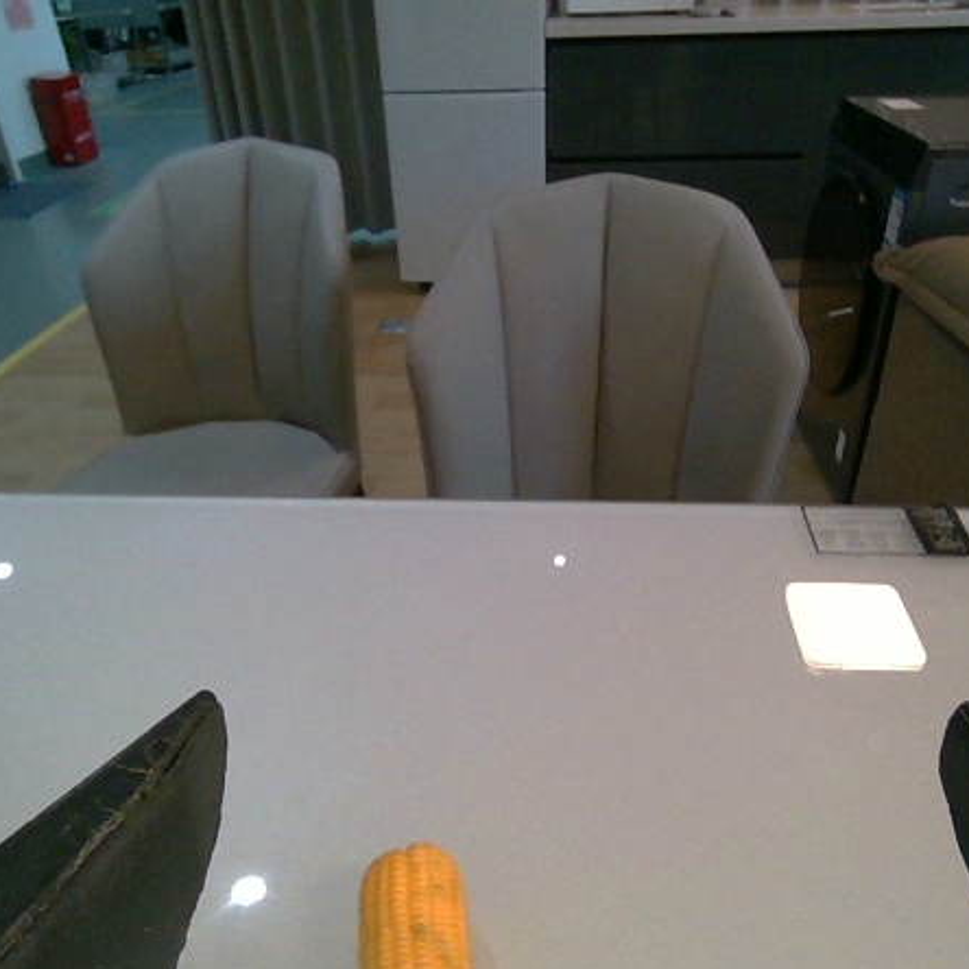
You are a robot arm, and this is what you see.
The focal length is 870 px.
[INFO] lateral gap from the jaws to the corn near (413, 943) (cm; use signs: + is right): -5.2
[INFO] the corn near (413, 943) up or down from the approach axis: down
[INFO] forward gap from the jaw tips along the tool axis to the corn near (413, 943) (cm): 16.6
